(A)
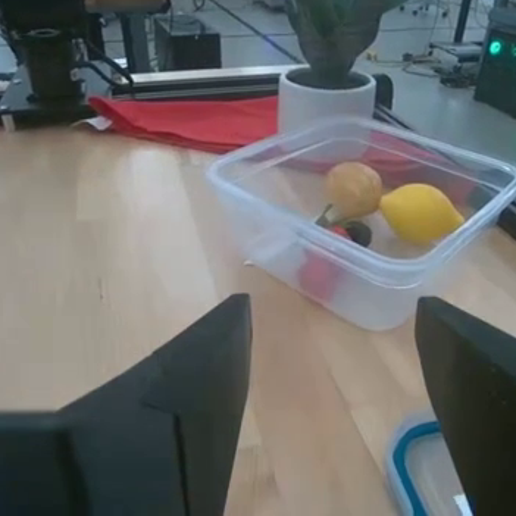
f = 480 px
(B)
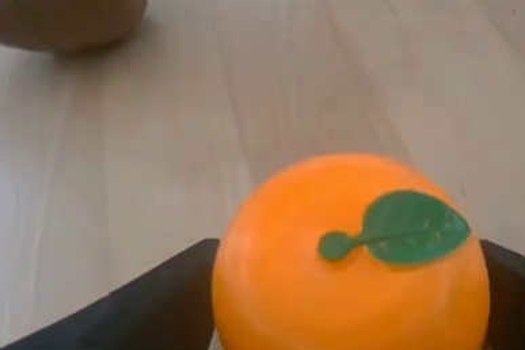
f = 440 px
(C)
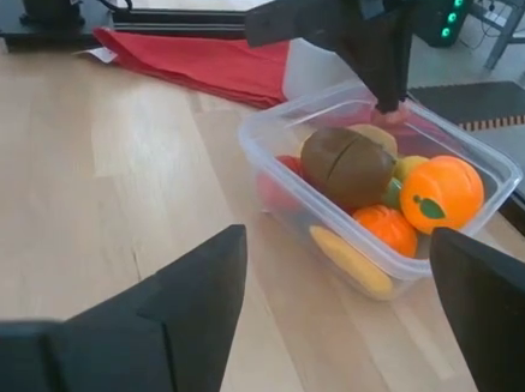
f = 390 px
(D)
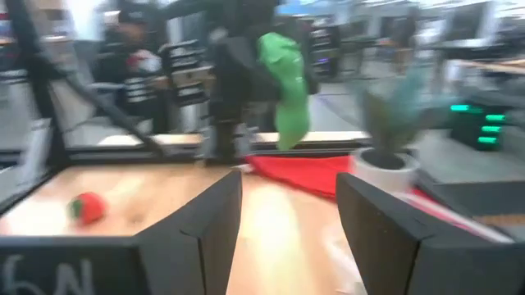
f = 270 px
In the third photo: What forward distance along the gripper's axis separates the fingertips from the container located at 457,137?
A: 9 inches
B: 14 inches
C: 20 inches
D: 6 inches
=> A: 9 inches
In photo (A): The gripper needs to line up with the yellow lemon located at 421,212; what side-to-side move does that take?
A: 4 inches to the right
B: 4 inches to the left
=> A: 4 inches to the right
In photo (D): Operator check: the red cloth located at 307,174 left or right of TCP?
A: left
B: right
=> B: right
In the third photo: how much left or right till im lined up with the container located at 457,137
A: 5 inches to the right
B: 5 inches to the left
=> A: 5 inches to the right
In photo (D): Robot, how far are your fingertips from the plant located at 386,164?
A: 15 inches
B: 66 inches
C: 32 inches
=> A: 15 inches
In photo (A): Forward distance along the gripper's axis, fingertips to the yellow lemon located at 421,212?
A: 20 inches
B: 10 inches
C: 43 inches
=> B: 10 inches
